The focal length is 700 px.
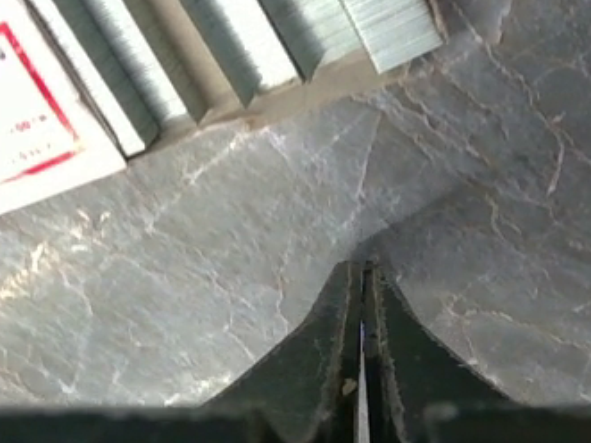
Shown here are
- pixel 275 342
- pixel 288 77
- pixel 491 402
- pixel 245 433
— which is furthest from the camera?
pixel 288 77

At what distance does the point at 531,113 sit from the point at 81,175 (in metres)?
0.09

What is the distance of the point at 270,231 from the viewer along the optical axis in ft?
0.50

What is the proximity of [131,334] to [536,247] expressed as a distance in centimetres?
9.9

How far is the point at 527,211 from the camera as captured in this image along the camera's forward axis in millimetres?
140

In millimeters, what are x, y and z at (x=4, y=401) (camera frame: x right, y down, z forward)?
(-78, 48, 198)

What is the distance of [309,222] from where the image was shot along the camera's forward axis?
15.0 cm

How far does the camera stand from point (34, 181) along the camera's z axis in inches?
5.51

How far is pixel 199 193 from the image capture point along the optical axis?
0.496 feet

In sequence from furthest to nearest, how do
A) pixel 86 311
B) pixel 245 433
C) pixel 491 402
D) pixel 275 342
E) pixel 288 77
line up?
pixel 86 311
pixel 288 77
pixel 275 342
pixel 491 402
pixel 245 433

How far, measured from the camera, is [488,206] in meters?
0.14

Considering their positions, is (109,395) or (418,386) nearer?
(418,386)

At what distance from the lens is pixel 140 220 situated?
6.21 inches

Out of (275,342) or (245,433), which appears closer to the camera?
(245,433)

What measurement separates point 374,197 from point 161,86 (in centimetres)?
4.8

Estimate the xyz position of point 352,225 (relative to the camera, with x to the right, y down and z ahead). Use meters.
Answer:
(0.012, 0.001, 0.149)

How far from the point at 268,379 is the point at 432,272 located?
7.2 cm

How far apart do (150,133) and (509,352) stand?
0.09 meters

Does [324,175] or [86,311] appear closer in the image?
[324,175]

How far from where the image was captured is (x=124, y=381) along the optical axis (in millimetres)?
187

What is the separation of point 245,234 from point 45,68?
52mm

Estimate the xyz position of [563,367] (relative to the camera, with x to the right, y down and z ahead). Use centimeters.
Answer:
(6.3, 3.5, 16.1)

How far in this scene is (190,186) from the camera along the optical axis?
0.15m
